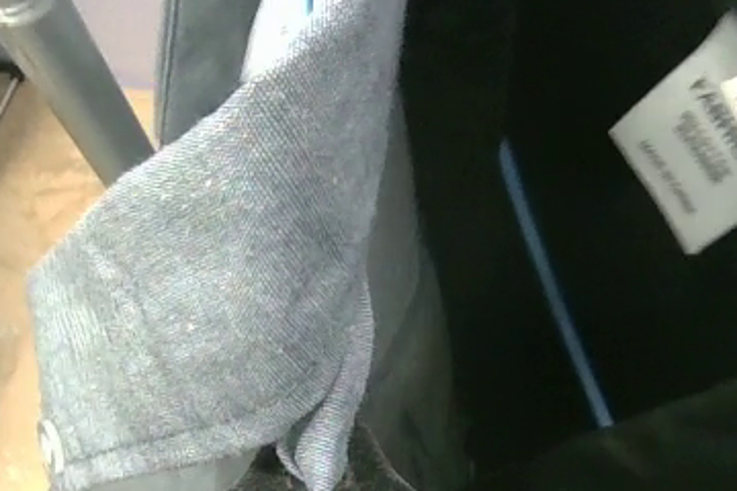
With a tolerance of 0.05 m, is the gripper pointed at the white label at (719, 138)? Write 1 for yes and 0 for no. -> 0
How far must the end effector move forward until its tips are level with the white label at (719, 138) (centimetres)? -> 4 cm
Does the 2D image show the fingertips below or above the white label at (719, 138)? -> below
